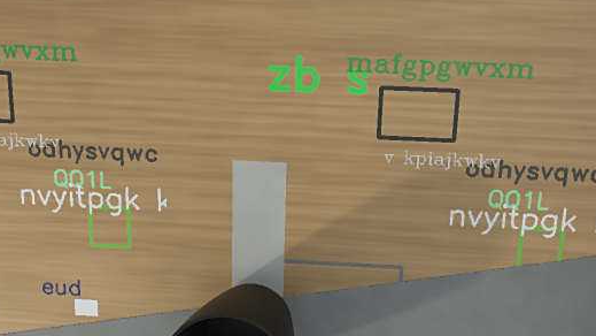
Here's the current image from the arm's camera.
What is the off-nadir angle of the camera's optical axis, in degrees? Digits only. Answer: 9
